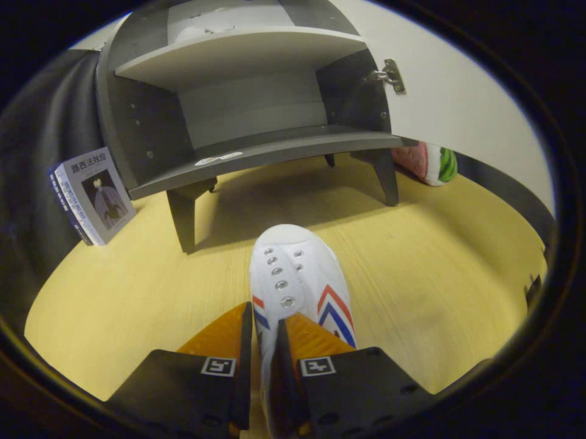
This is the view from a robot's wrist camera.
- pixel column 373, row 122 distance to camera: 283 mm
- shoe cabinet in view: Yes
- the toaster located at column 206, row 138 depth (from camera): No toaster in this image
